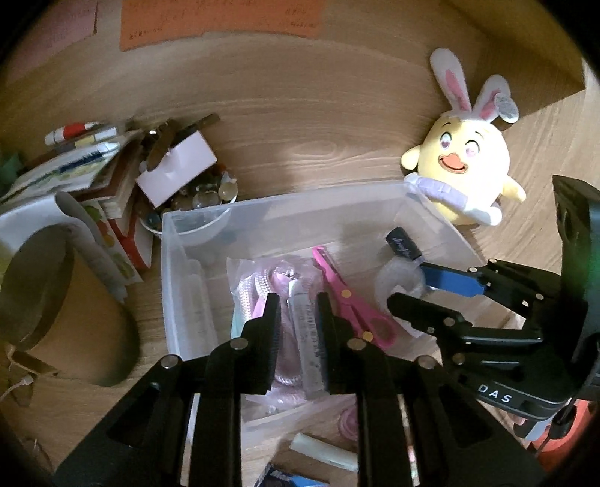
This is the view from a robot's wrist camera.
Query: The yellow bunny plush at (461, 165) — depth? A rough figure will do.
Result: about 0.25 metres
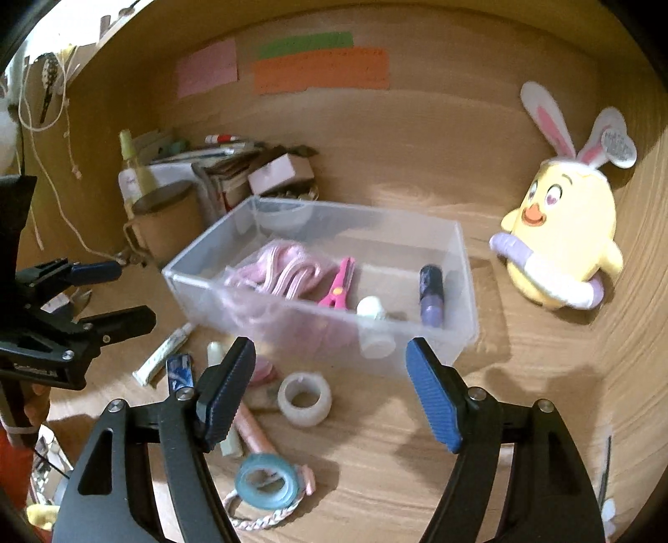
Query: The spot at (167, 391) — depth? A rough figure will do.
Result: about 0.19 metres
